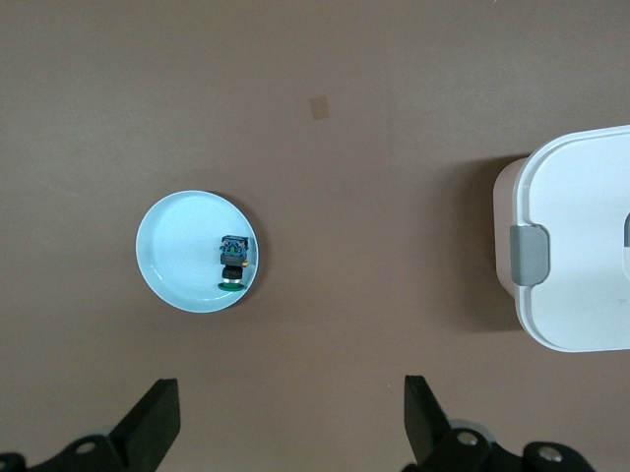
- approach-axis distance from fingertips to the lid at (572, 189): 0.225 m.
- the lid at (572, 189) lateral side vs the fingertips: Right.
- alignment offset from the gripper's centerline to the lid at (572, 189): Right 0.265 m; up 0.094 m.
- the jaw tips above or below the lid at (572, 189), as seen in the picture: Below.
